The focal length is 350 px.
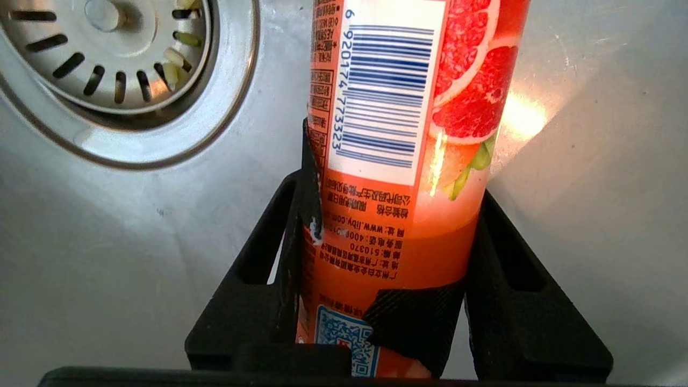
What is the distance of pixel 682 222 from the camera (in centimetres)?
12.1

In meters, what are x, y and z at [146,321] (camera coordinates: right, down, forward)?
(-0.093, 0.058, 0.163)

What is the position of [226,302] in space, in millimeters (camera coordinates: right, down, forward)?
(-22, 20, 66)

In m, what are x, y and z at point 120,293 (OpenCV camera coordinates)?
(-0.103, 0.044, 0.159)

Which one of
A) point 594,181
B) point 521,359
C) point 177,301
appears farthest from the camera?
point 177,301

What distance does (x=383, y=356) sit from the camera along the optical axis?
0.257 ft

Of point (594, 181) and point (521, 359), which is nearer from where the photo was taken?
point (521, 359)

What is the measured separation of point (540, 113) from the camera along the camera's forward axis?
0.386 feet

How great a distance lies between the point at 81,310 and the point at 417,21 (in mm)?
192

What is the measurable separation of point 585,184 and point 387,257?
93 mm

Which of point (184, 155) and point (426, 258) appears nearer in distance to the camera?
point (426, 258)

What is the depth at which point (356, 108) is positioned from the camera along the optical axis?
0.068 metres

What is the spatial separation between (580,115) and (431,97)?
8.3 centimetres

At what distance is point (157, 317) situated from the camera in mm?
161

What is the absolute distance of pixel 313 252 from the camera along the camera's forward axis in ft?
0.262

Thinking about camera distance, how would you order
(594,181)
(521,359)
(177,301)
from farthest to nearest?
(177,301) → (594,181) → (521,359)

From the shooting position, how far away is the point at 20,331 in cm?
16.9

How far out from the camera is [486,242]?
7.9cm

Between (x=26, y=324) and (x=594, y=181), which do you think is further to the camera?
(x=26, y=324)

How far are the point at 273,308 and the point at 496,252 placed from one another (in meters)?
0.049

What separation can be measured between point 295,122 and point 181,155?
5.0 cm

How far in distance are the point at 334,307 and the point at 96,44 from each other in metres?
0.145

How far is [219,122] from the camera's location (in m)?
0.134
